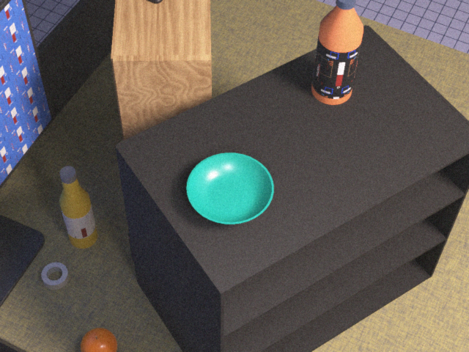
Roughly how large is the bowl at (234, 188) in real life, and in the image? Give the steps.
True span ≈ 13.1 cm
Endpoints: (187, 188), (273, 188)
Span in the image = 273 − 187 = 86 px
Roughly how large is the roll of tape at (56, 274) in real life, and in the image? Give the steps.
True span ≈ 5.2 cm
Endpoints: (42, 280), (67, 271)
Span in the image = √((67 − 42)² + (280 − 271)²) = 27 px
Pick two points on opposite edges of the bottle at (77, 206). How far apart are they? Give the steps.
True span ≈ 5.9 cm
Endpoints: (61, 210), (90, 203)
Span in the image = √((90 − 61)² + (210 − 203)²) = 30 px
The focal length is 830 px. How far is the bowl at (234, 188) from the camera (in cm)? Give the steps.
Depth = focal length × true span / span in the image = 830 × 13.1 / 86 = 126.4 cm
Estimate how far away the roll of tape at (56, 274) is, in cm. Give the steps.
Depth = focal length × true span / span in the image = 830 × 5.2 / 27 = 159.9 cm
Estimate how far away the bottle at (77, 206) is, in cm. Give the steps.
Depth = focal length × true span / span in the image = 830 × 5.9 / 30 = 163.2 cm
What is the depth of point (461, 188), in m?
1.487
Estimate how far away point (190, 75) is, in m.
1.415
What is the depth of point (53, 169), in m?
1.881
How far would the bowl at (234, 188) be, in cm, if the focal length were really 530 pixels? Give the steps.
Depth = focal length × true span / span in the image = 530 × 13.1 / 86 = 80.7 cm
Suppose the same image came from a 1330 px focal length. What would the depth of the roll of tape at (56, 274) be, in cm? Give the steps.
Depth = focal length × true span / span in the image = 1330 × 5.2 / 27 = 256.1 cm
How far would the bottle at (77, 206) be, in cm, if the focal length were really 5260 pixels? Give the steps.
Depth = focal length × true span / span in the image = 5260 × 5.9 / 30 = 1034.5 cm
